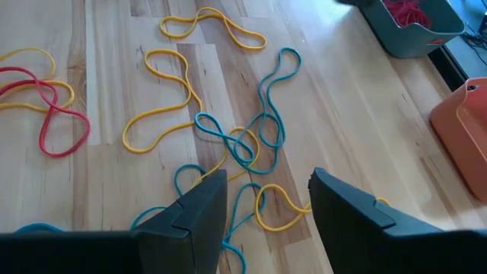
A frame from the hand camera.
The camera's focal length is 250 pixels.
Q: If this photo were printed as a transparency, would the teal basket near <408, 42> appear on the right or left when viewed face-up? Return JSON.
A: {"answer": "right"}
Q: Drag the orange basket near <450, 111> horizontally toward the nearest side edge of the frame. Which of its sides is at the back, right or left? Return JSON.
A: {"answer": "left"}
